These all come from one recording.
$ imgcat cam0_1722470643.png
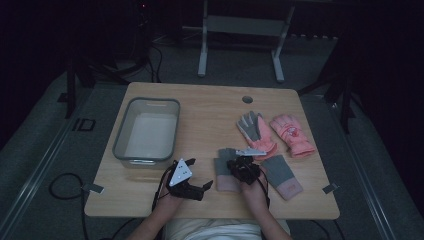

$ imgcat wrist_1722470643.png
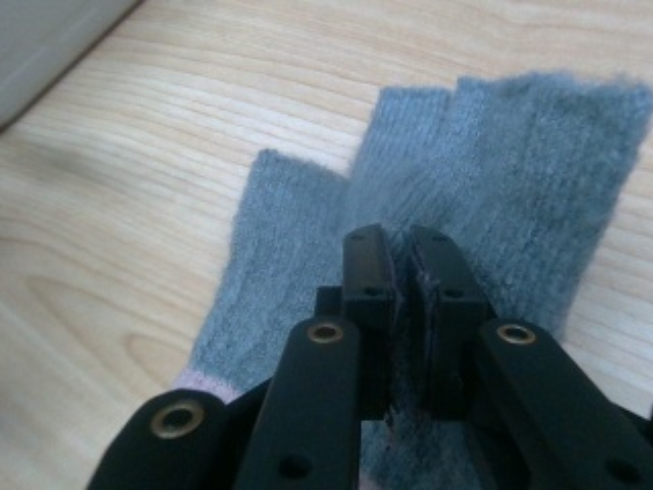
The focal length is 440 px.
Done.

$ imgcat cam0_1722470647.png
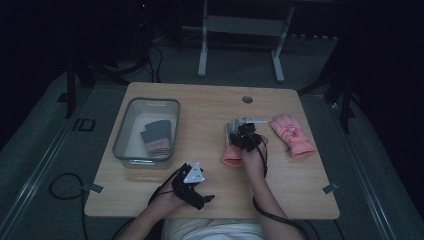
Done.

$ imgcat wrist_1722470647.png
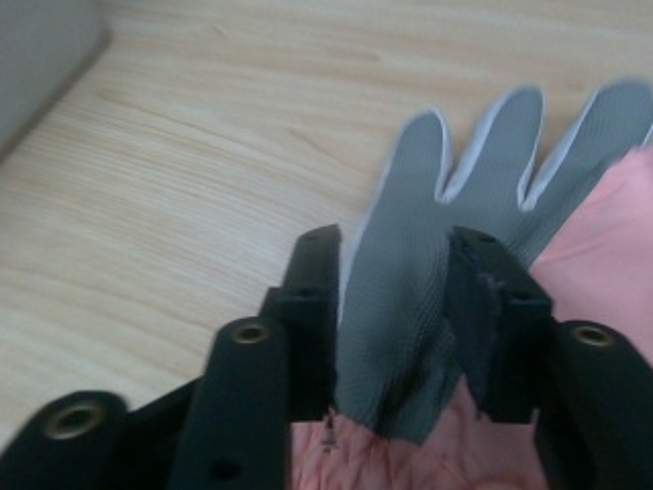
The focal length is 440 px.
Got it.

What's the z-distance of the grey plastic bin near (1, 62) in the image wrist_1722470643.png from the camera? 193 millimeters
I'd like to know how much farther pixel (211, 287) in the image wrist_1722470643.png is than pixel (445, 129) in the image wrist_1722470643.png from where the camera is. 37 millimeters
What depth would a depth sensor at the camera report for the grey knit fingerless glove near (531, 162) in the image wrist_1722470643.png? 93 millimeters
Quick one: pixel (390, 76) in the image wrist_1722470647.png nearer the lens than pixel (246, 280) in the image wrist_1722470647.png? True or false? False
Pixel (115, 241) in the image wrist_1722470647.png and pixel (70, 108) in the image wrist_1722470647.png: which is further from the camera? Pixel (70, 108) in the image wrist_1722470647.png
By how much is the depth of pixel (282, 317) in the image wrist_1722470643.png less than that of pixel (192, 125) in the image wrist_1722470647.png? 122 millimeters
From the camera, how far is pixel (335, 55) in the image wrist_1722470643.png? 189 millimeters
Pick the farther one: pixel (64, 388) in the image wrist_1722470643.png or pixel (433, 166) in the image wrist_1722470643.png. Pixel (64, 388) in the image wrist_1722470643.png
